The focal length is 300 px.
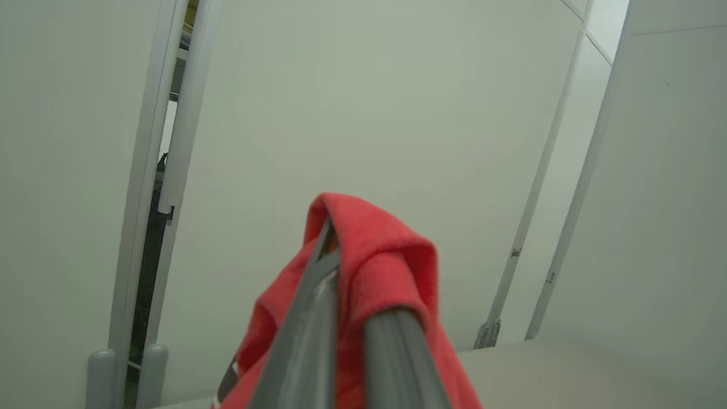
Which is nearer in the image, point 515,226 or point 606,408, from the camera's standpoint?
point 606,408

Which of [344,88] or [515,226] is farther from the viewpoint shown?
[515,226]

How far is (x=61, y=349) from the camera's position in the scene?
1.453 feet

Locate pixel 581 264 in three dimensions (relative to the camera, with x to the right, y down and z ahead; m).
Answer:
(0.702, 0.194, 0.978)

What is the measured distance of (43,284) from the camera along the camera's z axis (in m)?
0.410

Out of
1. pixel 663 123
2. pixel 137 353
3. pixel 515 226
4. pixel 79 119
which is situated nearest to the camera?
pixel 79 119

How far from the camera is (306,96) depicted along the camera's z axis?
1.820 ft

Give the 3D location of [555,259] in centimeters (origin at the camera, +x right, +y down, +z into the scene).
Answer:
(66.0, 19.0, 104.7)

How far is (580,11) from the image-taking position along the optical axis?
939 mm

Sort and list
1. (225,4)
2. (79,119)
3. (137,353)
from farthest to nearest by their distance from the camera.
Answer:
1. (137,353)
2. (225,4)
3. (79,119)

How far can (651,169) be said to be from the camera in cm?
83.9

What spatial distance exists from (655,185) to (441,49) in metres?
0.713

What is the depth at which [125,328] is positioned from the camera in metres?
0.492

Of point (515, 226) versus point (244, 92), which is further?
point (515, 226)

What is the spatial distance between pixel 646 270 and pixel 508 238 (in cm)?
37.4

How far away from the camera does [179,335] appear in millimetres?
549

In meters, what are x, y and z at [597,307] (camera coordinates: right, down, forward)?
(0.713, 0.315, 0.920)

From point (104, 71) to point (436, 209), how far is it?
739 millimetres

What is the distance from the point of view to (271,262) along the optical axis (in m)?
0.609

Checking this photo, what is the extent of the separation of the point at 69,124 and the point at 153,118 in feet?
0.338

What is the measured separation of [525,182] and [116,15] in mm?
1124

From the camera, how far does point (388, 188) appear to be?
0.719m

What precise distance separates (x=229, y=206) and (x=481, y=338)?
105.7 centimetres
